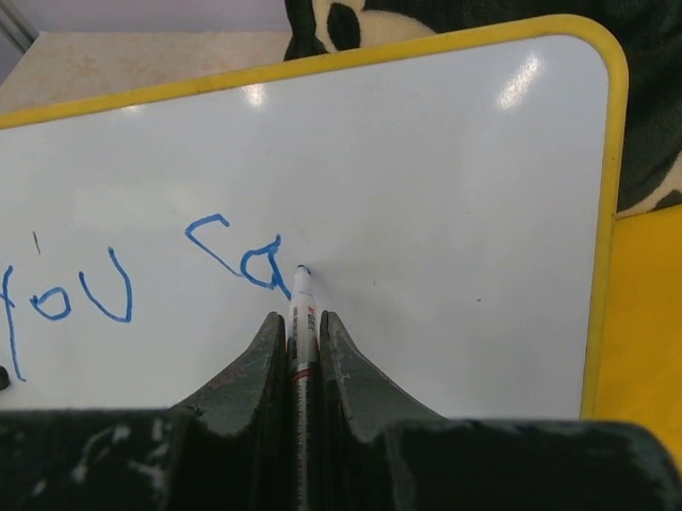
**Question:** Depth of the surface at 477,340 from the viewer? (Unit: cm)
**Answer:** 20.7 centimetres.

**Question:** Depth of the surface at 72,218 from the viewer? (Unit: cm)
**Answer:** 19.8 centimetres.

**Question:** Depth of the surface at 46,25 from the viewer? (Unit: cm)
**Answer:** 67.2 centimetres.

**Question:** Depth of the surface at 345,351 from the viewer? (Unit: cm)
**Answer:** 10.3 centimetres.

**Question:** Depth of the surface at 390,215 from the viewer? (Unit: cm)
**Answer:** 18.4 centimetres.

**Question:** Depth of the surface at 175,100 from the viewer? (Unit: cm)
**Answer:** 17.3 centimetres.

